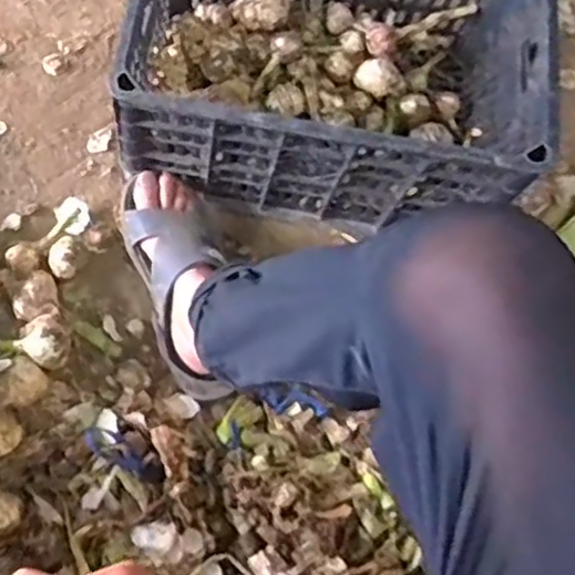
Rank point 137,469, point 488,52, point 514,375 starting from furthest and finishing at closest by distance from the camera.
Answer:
point 488,52 → point 137,469 → point 514,375

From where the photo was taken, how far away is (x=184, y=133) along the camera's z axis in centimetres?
75.2

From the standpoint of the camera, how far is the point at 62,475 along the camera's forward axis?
2.391 feet

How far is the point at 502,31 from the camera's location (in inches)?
34.37

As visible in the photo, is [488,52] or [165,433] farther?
[488,52]

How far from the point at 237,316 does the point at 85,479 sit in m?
0.274

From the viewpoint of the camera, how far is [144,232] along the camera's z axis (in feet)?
2.667

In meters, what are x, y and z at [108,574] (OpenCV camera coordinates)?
(-0.094, 0.146, 0.364)

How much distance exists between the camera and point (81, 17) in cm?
93.7

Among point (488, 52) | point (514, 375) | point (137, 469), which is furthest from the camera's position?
point (488, 52)

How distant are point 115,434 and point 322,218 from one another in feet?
1.186

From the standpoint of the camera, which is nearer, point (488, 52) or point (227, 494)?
point (227, 494)

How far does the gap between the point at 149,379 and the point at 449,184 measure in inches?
15.59

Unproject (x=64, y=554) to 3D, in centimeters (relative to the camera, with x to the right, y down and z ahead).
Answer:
(-22.6, 26.6, 70.4)

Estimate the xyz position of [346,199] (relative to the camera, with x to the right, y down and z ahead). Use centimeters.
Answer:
(6.3, -10.6, 85.4)

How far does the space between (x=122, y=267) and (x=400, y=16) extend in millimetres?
476

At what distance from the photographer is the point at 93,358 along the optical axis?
79.3 centimetres

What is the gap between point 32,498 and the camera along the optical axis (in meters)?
0.714

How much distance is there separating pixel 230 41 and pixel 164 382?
16.48 inches

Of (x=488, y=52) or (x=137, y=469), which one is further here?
(x=488, y=52)

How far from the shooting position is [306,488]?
2.534 ft

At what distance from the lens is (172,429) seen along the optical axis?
0.769m

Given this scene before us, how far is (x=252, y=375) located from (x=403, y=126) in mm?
426
